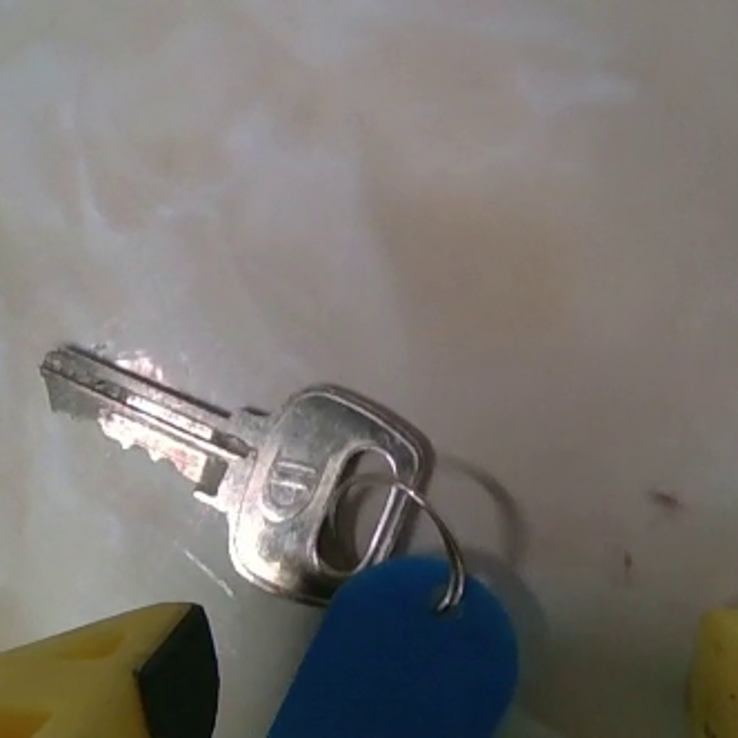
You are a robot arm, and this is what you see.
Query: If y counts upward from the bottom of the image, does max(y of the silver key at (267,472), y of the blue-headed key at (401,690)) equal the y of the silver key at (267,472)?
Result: yes
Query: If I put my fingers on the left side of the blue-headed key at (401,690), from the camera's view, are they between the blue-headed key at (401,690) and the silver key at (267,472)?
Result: yes
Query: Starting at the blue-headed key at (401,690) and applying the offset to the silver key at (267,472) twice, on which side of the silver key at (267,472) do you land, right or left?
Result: left
